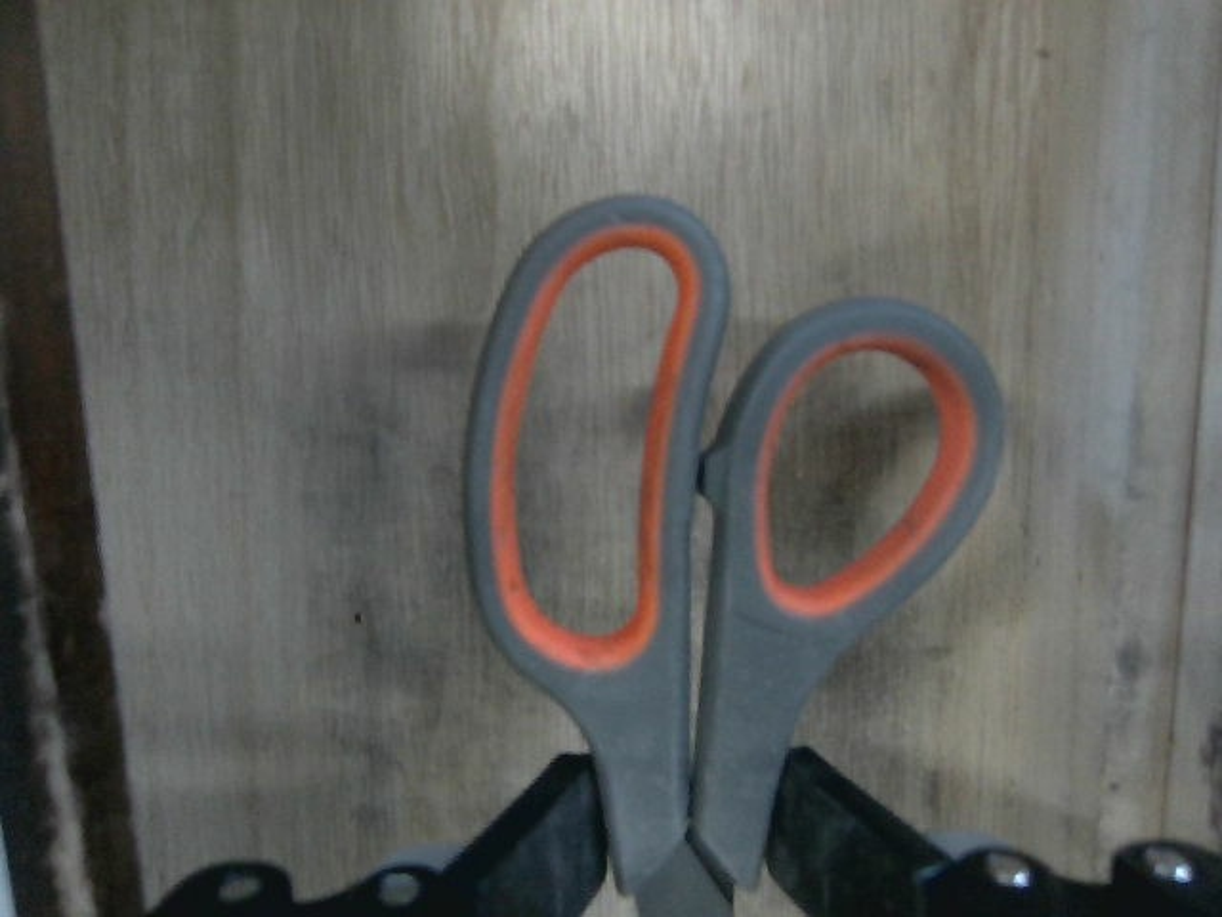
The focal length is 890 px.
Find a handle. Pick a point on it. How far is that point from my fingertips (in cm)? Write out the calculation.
Where the fingertips would meet: pixel (680, 781), depth ≈ 16.0 cm
Handle: pixel (621, 682), depth ≈ 13.6 cm
Forward = object depth − fingertip depth = 13.6 − 16.0 = -2.4 cm
Right of the fingertips ≈ -1.1 cm
Down from the fingertips ≈ -2.4 cm
Total distance = √(forward² + right² + down²) = √((-2.4)² + (-1.1)² + (-2.4)²) = 3.6 cm
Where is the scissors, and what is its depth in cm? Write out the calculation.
Location: (684, 812)
Edges: (470, 423), (845, 648)
Size in pixels = √((845 − 470)² + (648 − 423)²) = 437 px
Real size ≈ 6.8 cm
Distance = focal length × real size ÷ size in pixels = 890 × 6.8 ÷ 437 = 13.8 cm
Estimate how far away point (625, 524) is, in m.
0.18
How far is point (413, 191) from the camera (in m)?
0.17
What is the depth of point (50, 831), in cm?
10.5
